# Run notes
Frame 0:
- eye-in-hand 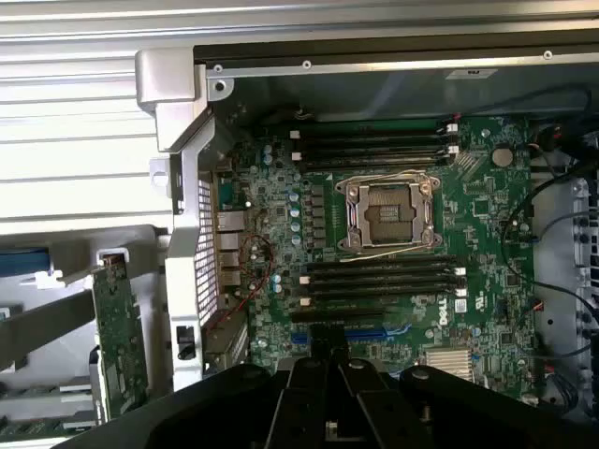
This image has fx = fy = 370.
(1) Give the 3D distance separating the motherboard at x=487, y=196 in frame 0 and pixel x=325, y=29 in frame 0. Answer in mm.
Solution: approximately 232 millimetres
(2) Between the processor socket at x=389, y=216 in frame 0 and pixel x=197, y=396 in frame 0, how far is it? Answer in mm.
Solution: approximately 293 millimetres
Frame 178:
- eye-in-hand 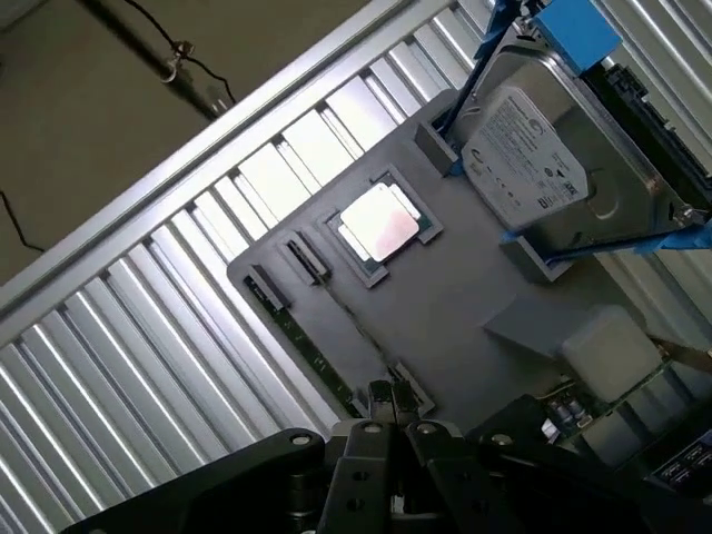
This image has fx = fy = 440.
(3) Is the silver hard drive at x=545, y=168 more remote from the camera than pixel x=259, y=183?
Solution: no
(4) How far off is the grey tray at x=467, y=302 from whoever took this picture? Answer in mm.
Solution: approximately 299 millimetres
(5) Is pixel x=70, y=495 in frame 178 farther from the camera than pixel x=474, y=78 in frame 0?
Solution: yes
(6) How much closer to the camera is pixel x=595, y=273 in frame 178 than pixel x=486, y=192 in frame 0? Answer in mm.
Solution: 60 millimetres
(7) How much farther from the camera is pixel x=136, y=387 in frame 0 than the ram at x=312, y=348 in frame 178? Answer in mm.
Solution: 47 millimetres
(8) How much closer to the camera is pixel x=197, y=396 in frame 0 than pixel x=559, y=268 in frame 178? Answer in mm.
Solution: 171 millimetres
